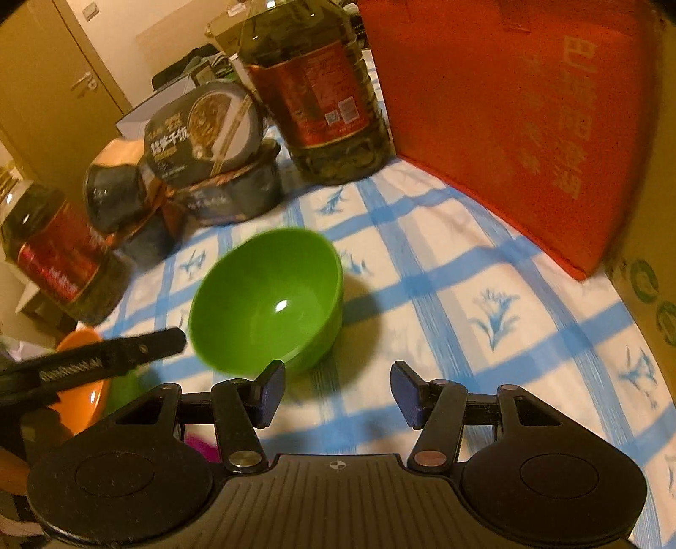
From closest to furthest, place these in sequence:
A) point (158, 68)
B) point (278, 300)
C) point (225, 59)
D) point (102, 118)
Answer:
1. point (278, 300)
2. point (225, 59)
3. point (158, 68)
4. point (102, 118)

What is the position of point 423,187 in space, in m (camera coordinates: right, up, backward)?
(0.110, 0.133, -0.380)

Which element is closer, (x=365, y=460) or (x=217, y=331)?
(x=365, y=460)

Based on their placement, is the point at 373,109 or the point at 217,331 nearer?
the point at 217,331

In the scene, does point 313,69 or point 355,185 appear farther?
point 355,185

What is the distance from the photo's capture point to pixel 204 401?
0.273 ft

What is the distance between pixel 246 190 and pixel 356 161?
0.159 m

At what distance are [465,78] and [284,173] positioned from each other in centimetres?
35.0

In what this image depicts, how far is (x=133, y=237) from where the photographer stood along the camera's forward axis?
1.372 feet

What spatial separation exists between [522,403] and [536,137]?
0.753ft

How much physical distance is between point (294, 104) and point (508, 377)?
1.265 ft

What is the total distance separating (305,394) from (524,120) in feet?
1.006

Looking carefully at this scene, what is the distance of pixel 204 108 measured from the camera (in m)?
0.339

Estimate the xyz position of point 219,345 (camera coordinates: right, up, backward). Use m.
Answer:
(-0.109, -0.050, -0.276)

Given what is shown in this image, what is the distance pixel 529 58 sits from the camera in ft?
0.489

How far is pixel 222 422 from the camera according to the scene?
70mm

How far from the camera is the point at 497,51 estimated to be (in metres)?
0.168

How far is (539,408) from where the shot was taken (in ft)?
0.234

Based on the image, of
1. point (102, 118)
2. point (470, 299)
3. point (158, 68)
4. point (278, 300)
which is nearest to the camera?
point (470, 299)

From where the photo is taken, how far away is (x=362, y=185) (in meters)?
0.422

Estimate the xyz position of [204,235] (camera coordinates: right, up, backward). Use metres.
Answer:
(-0.216, 0.092, -0.476)

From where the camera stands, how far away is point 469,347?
0.250m

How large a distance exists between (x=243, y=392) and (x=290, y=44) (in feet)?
1.204
